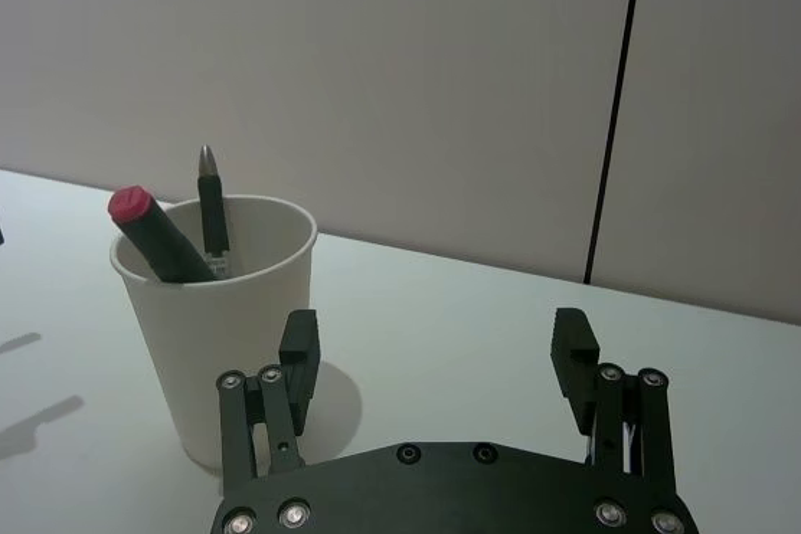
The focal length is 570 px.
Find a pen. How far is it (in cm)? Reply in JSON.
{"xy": [136, 213], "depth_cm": 19.5}
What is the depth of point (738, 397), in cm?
32.5
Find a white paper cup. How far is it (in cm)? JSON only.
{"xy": [203, 328], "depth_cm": 22.5}
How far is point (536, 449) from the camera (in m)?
0.288
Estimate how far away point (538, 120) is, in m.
0.405
